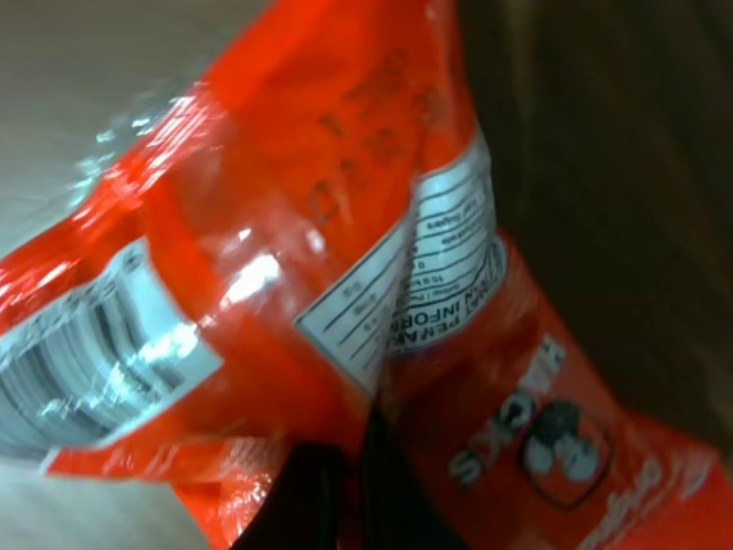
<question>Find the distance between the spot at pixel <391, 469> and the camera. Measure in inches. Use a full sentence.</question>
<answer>The spot at pixel <391, 469> is at a depth of 2.7 in.</answer>
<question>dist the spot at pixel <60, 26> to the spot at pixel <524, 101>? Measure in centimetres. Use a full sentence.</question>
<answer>The actual distance between the spot at pixel <60, 26> and the spot at pixel <524, 101> is close to 9.7 cm.</answer>
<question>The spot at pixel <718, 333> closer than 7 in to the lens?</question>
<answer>yep</answer>
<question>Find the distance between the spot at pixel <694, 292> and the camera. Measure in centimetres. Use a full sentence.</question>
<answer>The camera is separated from the spot at pixel <694, 292> by 12.3 cm.</answer>
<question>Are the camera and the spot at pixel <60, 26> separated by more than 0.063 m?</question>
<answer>yep</answer>
